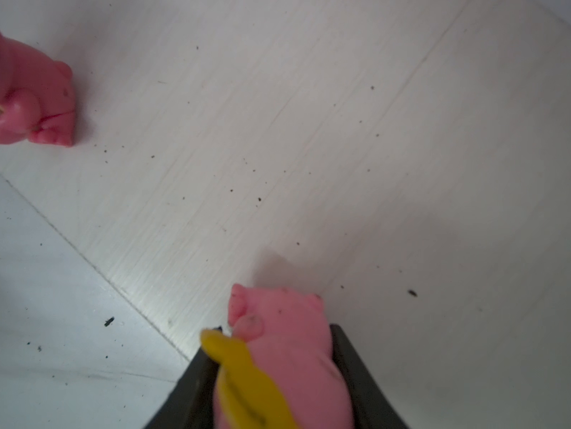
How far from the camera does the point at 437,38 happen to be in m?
0.097

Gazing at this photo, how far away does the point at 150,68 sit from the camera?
0.101m

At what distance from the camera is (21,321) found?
18.1 centimetres

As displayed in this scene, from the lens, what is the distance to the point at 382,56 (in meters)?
0.098

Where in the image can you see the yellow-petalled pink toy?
[287,356]

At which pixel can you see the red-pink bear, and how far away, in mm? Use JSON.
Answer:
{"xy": [13, 107], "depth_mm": 81}

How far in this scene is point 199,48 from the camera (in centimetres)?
10.0

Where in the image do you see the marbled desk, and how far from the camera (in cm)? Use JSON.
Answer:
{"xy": [13, 297], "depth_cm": 18.1}

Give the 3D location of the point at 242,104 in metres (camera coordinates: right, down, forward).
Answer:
(-0.019, -0.045, 0.101)

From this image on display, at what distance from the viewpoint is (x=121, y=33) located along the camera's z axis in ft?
0.331

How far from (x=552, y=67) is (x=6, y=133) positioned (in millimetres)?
214

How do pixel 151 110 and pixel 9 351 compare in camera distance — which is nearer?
pixel 151 110

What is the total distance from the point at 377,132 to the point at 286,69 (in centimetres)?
4.6

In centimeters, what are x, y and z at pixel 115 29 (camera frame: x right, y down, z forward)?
(-7.7, -7.9, 10.1)

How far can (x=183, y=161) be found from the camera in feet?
0.338

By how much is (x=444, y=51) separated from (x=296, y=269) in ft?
0.335

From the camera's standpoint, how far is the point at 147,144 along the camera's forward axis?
0.103m

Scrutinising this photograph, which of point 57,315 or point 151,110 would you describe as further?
point 57,315

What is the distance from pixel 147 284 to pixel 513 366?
6.05 inches
